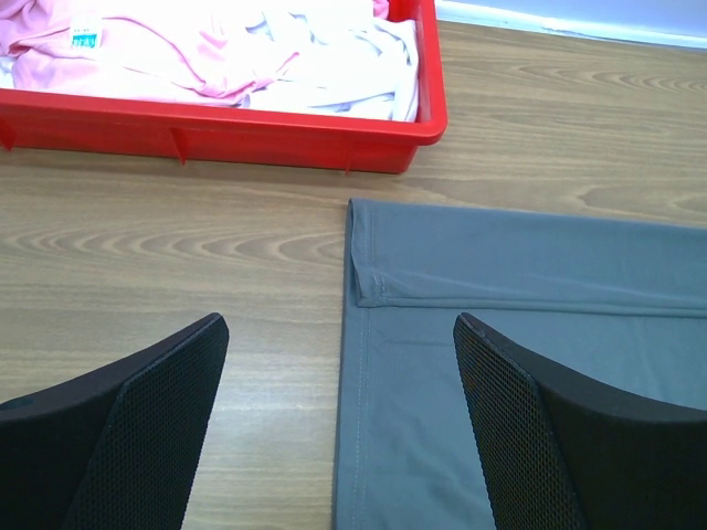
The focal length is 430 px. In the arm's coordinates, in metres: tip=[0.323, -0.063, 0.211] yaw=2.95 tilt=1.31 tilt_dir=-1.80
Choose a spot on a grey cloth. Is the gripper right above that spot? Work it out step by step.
Grey cloth: at (602, 295)
Spot straight below the gripper: (315, 403)
Gap right in the image ≈ 0.254 m
Gap up in the image ≈ 0.097 m
Image right, in the arm's axes = (cos(yaw), sin(yaw)) = (cos(2.95), sin(2.95)) = (-0.982, 0.190)
Image up, in the arm's axes = (-sin(yaw), cos(yaw)) = (-0.190, -0.982)
Move = gap right × image right + gap up × image up = 0.254 × (-0.982, 0.190) + 0.097 × (-0.190, -0.982) = (-0.268, -0.047) m
Target = tip + move = (0.323, -0.063) + (-0.268, -0.047) = (0.055, -0.110) m
Length of the move = √((-0.268)² + (-0.047)²) = 0.272 m
Lined up (within 0.02 m)? 0.272 ≥ 0.02, so no
